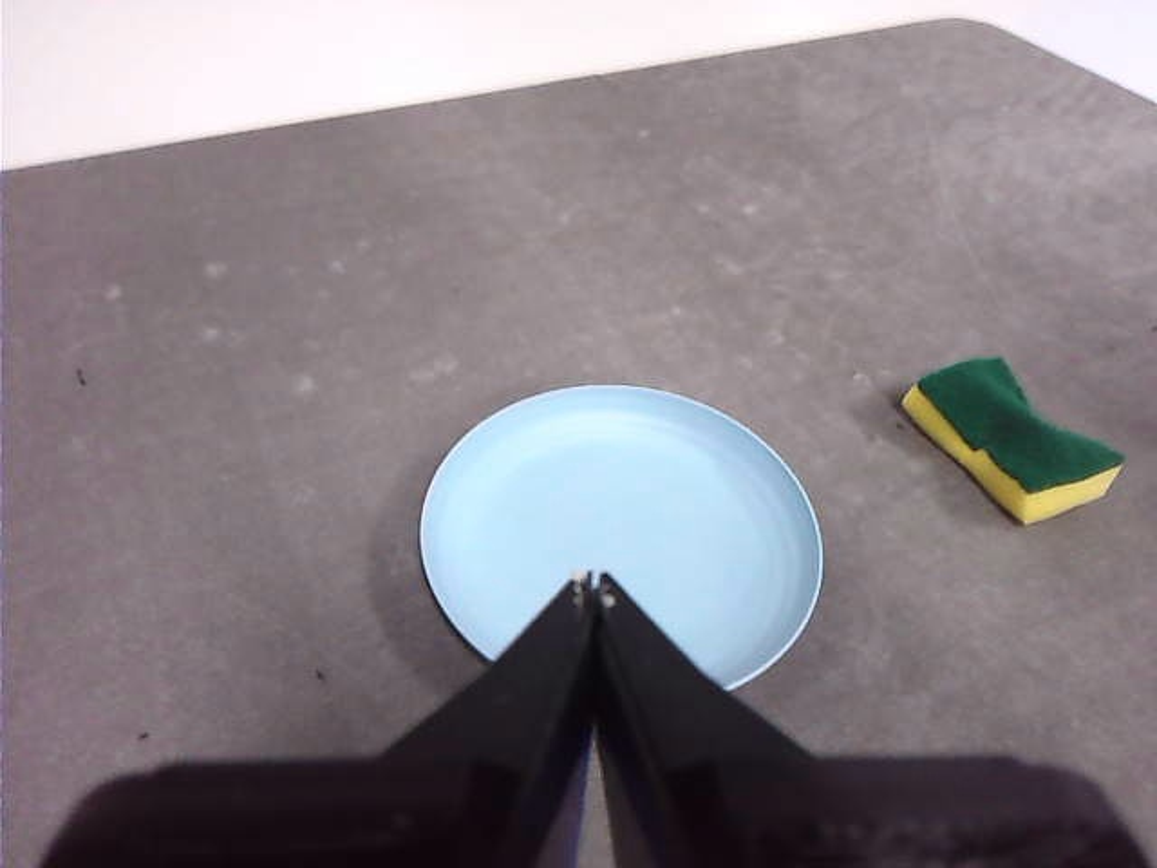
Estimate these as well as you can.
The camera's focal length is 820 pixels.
Operator: Quick check: the sponge at <1009, 438> wider than 2 cm? True or false?
Robot: True
Operator: Distance from the sponge at <1009, 438> to the plate at <624, 521> in centimetres? Round it. Tell me briefly.
Robot: Looks like 23 cm.
Operator: What distance separates the plate at <624, 521> from the camera in centimetres? Round it. Tell me briefly.
Robot: Around 44 cm.
